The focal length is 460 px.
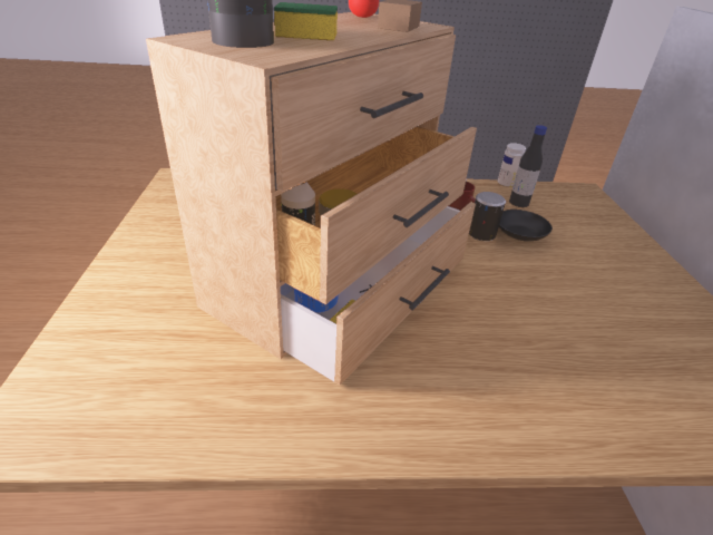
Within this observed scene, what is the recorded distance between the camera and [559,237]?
1.235 meters

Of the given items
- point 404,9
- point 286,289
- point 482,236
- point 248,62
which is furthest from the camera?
point 482,236

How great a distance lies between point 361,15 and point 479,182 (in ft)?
2.420

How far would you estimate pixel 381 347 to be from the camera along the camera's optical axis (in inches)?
34.28

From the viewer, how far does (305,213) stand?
0.789 m

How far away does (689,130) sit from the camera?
1.192 metres

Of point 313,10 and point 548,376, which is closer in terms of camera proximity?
point 313,10

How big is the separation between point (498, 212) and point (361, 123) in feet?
1.793

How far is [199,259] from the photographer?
0.838 m

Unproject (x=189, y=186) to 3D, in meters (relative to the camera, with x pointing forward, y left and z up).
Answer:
(0.749, 0.270, 0.131)

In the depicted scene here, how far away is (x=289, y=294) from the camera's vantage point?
0.963m

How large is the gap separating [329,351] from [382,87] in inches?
17.20

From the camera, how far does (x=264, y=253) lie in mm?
711

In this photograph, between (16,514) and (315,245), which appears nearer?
(315,245)

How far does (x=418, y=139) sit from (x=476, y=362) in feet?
1.629

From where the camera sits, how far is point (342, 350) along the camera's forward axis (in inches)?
28.83

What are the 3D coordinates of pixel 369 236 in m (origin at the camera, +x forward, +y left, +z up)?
(0.732, -0.020, 0.049)
